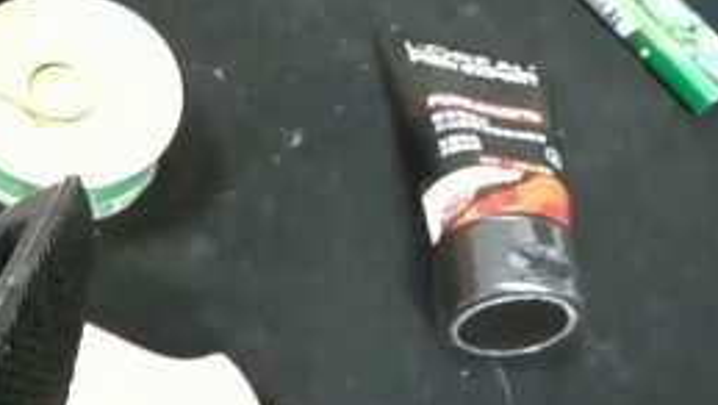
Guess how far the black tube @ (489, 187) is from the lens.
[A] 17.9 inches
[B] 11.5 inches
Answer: B
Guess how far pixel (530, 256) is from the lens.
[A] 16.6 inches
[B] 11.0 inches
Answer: B
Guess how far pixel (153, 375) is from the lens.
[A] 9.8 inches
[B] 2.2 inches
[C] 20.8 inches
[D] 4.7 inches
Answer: A
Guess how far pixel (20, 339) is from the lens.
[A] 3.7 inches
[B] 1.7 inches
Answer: A
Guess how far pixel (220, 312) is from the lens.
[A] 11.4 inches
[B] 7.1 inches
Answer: A
